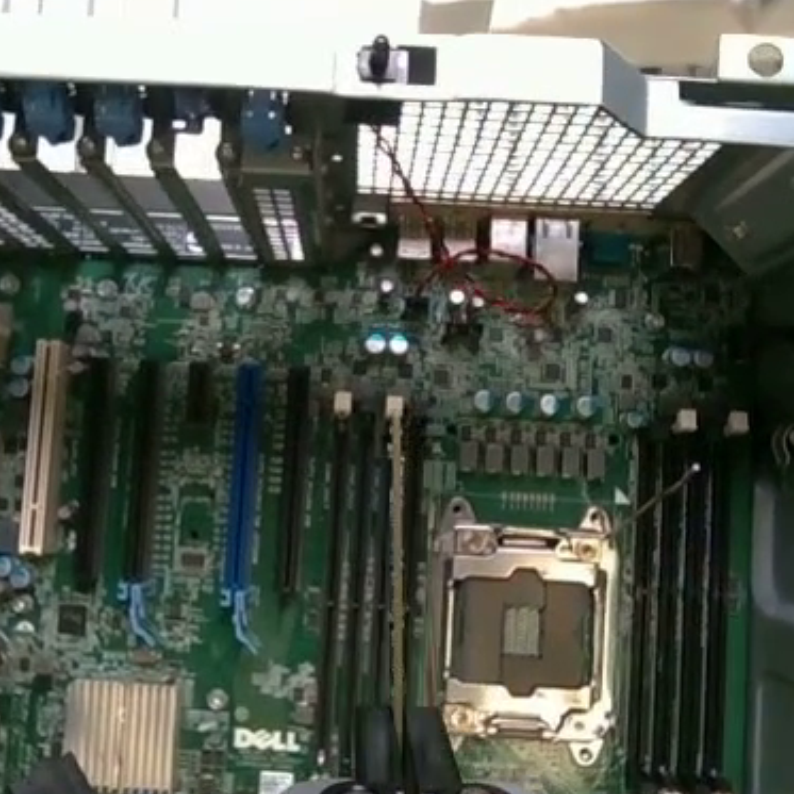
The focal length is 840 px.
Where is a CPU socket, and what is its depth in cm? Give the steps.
Pixel: (531, 658)
Edge pixels: (521, 737), (528, 529)
Span in the image = √((528 − 521)² + (737 − 529)²) = 208 px
Actual span ≈ 8.3 cm
Distance from the camera = focal length × actual span ÷ span in the image = 840 × 8.3 ÷ 208 = 33.5 cm
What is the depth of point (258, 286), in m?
0.35
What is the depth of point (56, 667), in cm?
34.0
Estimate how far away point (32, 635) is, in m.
0.34
